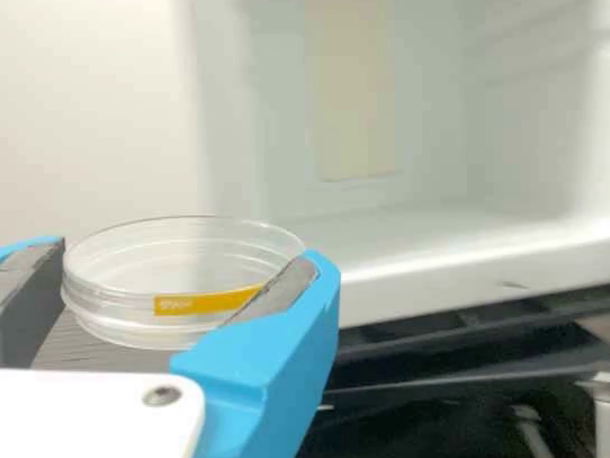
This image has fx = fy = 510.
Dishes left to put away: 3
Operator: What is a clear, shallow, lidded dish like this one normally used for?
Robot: Growing cell or microbe cultures.
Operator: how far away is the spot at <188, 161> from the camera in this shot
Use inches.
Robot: 26.2 in, roughly.
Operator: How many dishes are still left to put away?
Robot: There are 3 dishes left to put away.
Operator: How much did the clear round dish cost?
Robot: Can't tell from the photo.
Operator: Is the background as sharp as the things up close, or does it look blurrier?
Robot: It looks blurrier.
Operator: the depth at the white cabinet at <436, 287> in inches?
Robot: 13.8 in or so.
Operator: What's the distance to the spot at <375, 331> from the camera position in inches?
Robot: It's about 13.9 in away.
